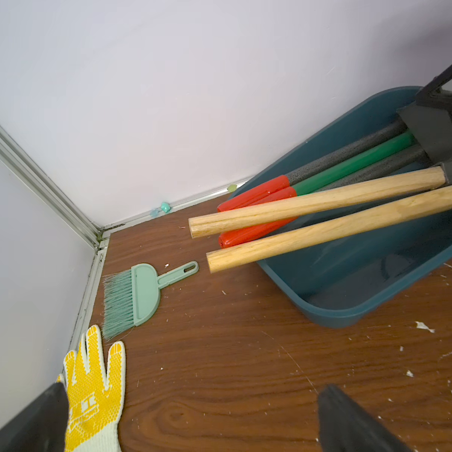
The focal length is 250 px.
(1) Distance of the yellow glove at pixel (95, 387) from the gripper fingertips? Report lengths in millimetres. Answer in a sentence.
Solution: Distance from the claw tips to the yellow glove at pixel (95, 387) is estimated at 357 millimetres.
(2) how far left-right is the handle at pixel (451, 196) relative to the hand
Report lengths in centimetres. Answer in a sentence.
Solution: Compared with the fingertips, the handle at pixel (451, 196) sits off to the side by 29.8 centimetres right.
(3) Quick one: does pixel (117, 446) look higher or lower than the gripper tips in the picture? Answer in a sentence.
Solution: In the picture, pixel (117, 446) appears lower than the gripper tips.
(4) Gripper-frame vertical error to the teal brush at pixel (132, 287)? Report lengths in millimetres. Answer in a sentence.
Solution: The TCP, moving up or down in the gripper frame to center on the teal brush at pixel (132, 287), needs to go 186 millimetres down.
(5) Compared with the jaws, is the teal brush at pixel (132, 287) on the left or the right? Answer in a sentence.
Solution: To line up with the teal brush at pixel (132, 287), the gripper must shift left.
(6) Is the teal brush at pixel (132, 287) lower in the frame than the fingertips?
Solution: No.
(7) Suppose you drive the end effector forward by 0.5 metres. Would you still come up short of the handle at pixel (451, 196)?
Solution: no
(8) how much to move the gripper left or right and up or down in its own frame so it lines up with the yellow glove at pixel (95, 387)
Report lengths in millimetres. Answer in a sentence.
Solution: In the end effector's frame, pointing the fingers straight at the yellow glove at pixel (95, 387) calls for a shift of 143 millimetres left and 265 millimetres down.
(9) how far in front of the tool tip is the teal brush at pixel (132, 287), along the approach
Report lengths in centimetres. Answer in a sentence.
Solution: Counting only the direction the gripper points, the teal brush at pixel (132, 287) is ahead of the jaw tips by 31.9 centimetres.
